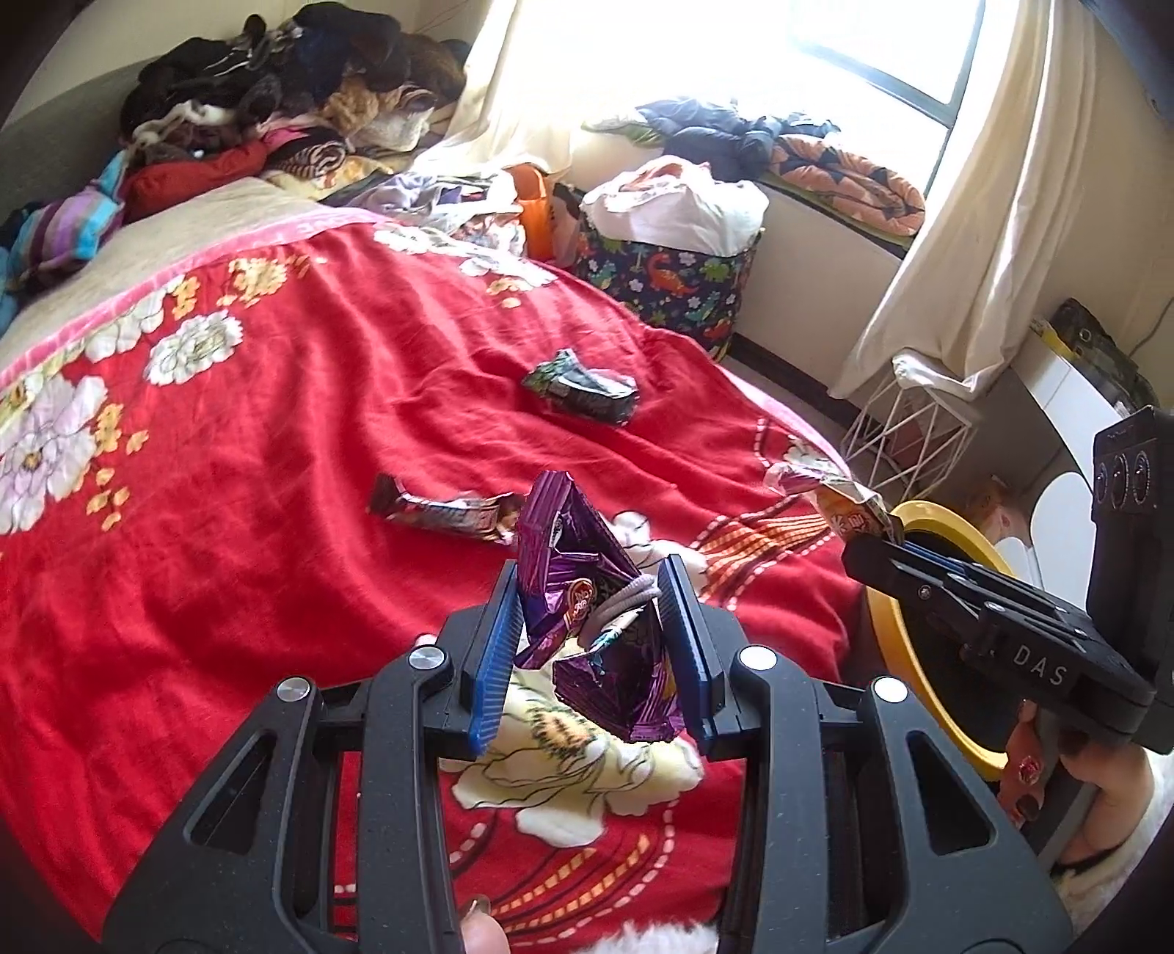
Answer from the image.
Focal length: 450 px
Which is farther out, the crumpled purple snack bag or the dark crumpled wrapper at pixel (582, 385)? Format: JSON
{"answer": "dark crumpled wrapper"}
How much length does the dark crumpled wrapper at pixel (582, 385) have? (in inches) Format: JSON
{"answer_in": 3.1}
I want to know how far the brown candy bar wrapper at pixel (448, 509) is from the red flowered blanket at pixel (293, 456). (in inches) Format: JSON
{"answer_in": 3.9}
How far away does the red flowered blanket sit from the point where this was shot? (in inches) Format: JSON
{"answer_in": 8.3}
